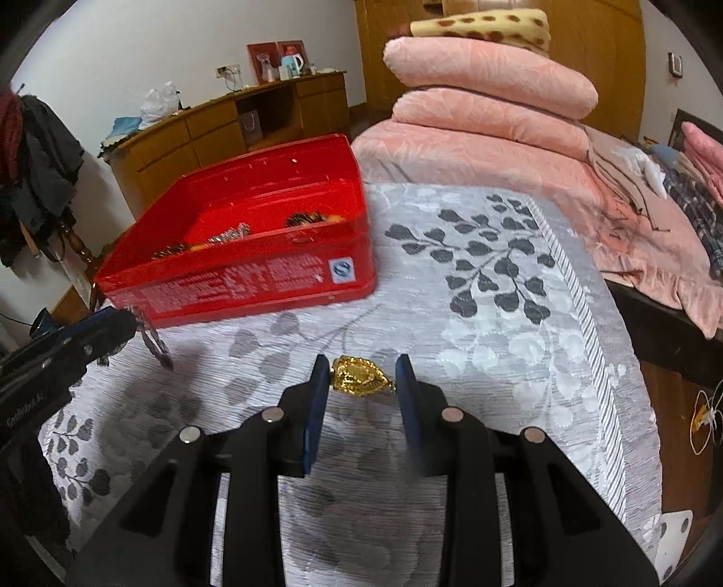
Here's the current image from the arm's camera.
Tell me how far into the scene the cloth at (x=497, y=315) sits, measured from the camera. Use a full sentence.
In this image, the depth of the cloth at (x=497, y=315) is roughly 18.1 centimetres.
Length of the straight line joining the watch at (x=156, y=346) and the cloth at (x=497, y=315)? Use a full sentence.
Going straight from the watch at (x=156, y=346) to the cloth at (x=497, y=315) covers 23.7 centimetres.
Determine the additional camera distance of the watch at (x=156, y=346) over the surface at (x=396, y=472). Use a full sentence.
Seen from the camera, the watch at (x=156, y=346) lies further off than the surface at (x=396, y=472) by about 2.6 centimetres.
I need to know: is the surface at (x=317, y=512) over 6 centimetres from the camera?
Yes
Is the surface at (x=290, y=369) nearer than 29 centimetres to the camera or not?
Yes
